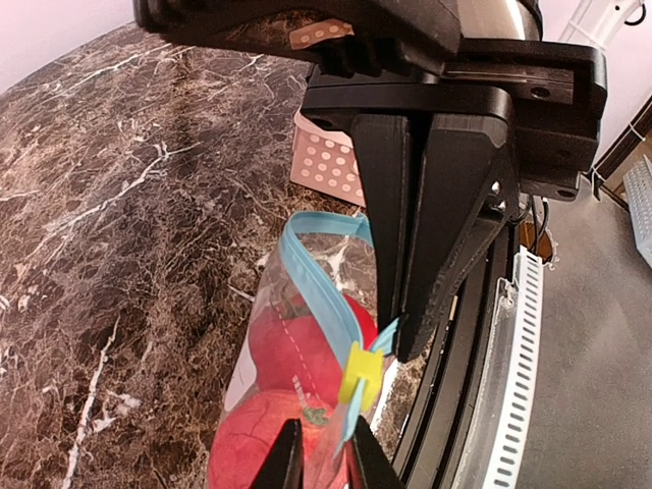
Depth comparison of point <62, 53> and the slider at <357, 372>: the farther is point <62, 53>.
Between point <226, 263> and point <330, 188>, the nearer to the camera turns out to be point <226, 263>.
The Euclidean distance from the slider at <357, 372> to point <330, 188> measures 11.2 inches.
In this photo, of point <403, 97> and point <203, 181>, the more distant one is point <203, 181>.
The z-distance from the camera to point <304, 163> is 13.2 inches.
